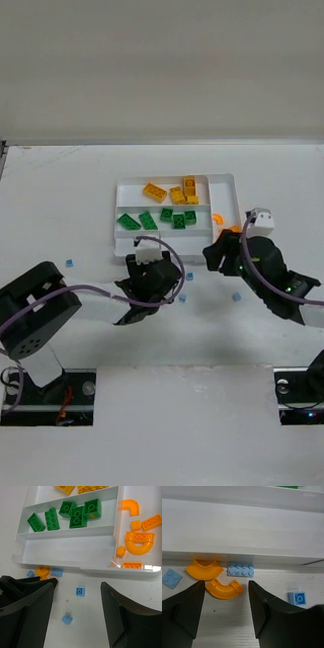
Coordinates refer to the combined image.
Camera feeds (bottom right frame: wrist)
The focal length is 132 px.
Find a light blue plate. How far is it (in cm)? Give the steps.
Location: (241, 569)
Opposite edges: (228, 568), (254, 570)
Span in the image = √((254 - 228)² + (570 - 568)²) = 26 px
Physical span ≈ 3.2 cm
Depth = focal length · physical span / span in the image = 132 · 3.2 / 26 = 16.2 cm
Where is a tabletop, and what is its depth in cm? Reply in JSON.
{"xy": [225, 621], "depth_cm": 15.2}
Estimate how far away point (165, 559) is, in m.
0.15
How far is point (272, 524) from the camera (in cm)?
17.4
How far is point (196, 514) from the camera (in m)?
0.16
